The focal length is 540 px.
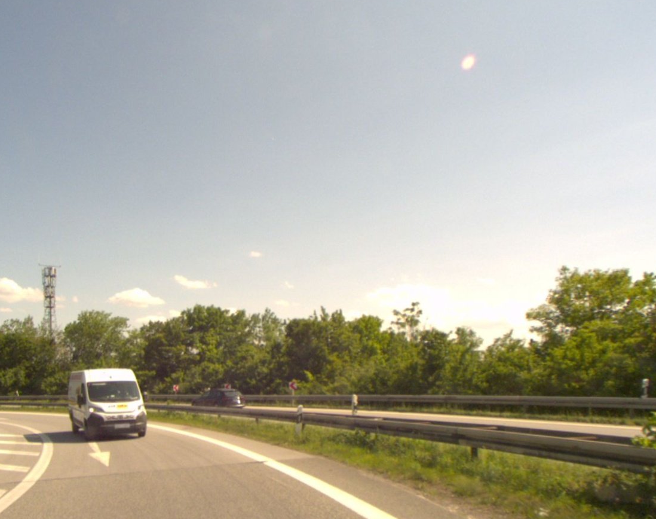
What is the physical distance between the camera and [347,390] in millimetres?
32124

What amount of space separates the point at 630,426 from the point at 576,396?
16.5 ft

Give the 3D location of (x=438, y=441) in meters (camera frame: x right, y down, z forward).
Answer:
(1.97, 3.22, 9.85)

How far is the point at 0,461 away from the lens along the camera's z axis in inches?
484

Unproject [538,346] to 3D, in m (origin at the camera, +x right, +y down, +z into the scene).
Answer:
(11.01, 4.87, 31.92)

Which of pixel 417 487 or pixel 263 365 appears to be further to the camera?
pixel 263 365

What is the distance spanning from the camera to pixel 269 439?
15.6 metres

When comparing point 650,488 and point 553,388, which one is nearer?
point 650,488

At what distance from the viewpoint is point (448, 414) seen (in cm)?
2437

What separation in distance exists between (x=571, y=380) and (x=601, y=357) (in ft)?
4.36

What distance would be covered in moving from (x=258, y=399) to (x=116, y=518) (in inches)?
1283

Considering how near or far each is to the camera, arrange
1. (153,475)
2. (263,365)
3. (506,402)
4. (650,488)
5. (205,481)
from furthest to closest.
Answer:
1. (263,365)
2. (506,402)
3. (153,475)
4. (205,481)
5. (650,488)

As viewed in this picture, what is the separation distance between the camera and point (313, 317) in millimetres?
45984

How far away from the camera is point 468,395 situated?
27.2 meters

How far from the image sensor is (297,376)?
42667 millimetres

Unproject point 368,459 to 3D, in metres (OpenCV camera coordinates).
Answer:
(0.85, 4.01, 10.90)

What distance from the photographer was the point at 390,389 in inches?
1207

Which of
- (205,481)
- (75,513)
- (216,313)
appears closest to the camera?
(75,513)

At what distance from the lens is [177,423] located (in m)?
23.1

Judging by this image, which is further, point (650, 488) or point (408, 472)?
point (408, 472)

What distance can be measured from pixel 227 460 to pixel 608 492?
307 inches

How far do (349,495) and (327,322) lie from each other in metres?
35.2

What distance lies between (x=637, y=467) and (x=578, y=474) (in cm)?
92
